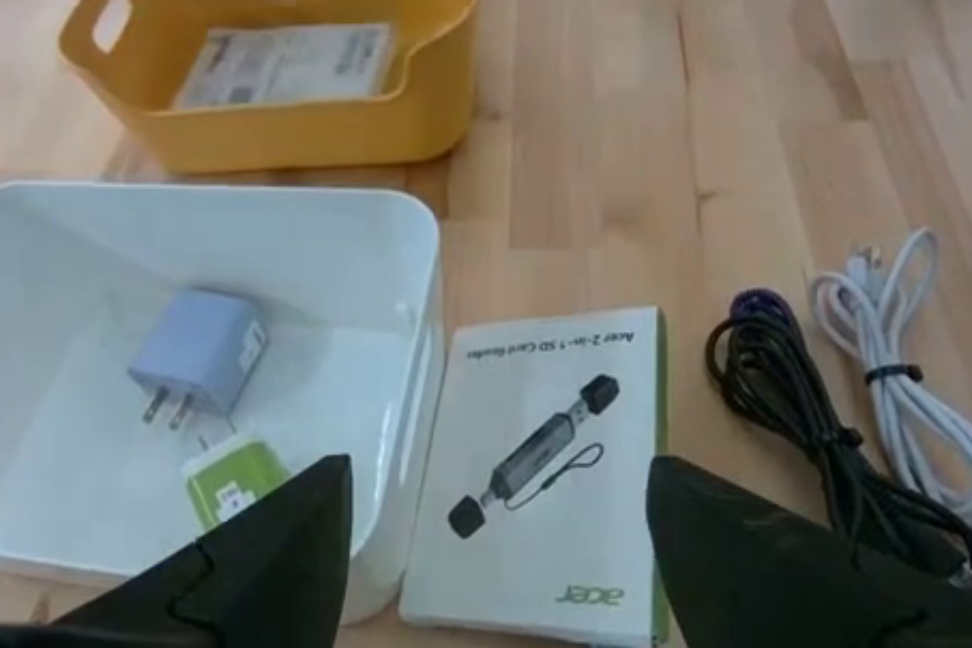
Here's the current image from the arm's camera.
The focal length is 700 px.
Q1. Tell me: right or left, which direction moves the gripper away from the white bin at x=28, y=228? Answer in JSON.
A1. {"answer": "right"}

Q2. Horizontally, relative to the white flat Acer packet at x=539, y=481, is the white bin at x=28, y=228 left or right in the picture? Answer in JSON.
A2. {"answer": "left"}

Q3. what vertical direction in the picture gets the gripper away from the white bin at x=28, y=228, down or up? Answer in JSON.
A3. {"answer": "down"}

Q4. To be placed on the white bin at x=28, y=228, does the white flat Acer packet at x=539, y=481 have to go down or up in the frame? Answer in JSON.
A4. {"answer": "up"}

